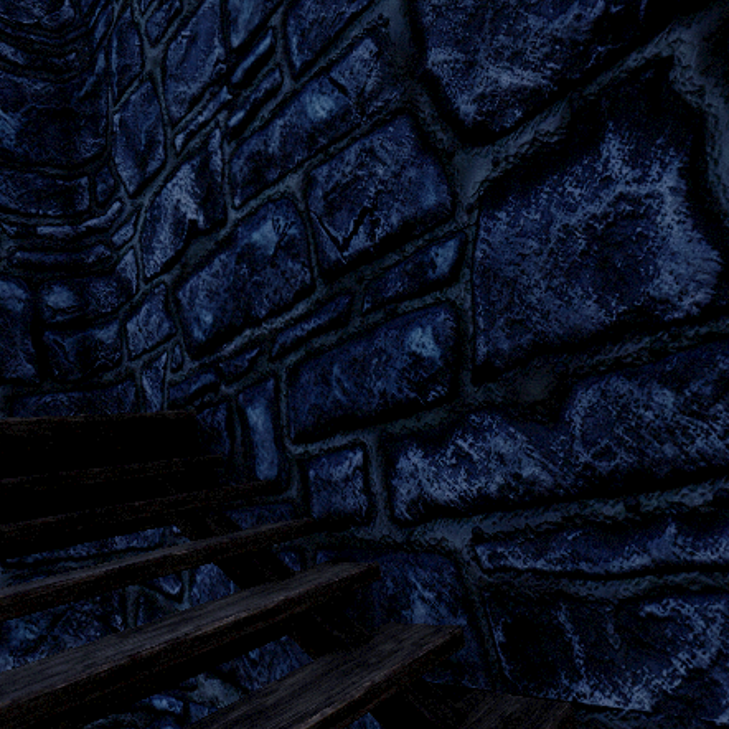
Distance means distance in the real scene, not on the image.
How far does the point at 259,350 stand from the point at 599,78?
6.45 feet

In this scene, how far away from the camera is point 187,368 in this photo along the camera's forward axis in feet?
11.1

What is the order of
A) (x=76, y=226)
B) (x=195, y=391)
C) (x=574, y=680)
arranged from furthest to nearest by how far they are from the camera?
(x=76, y=226), (x=195, y=391), (x=574, y=680)

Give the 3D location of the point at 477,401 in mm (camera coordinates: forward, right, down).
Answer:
(1860, 414, 136)

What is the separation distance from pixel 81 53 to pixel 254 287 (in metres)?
3.27

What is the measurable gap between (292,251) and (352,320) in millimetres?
562

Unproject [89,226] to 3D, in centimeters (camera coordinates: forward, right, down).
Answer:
(440, -209, -106)

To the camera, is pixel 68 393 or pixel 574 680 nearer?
pixel 574 680

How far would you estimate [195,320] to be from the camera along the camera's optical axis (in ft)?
10.9

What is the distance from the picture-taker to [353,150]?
92.9 inches

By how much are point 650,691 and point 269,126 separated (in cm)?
289

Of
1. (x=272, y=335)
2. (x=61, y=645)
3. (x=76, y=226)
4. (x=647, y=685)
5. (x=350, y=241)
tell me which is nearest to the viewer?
(x=647, y=685)

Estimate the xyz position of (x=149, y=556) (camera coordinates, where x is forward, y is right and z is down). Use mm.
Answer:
(1833, -696, 638)

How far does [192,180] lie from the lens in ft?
11.1

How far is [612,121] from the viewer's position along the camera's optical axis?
5.03ft

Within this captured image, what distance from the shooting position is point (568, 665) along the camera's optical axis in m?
1.59

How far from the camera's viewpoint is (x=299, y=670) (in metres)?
1.58

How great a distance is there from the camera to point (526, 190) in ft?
5.70

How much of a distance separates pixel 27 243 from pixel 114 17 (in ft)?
6.01

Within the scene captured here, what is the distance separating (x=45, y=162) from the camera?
4.51 m

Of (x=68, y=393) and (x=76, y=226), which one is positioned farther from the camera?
(x=76, y=226)

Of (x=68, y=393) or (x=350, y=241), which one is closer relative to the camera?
(x=350, y=241)

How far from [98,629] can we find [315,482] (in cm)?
243
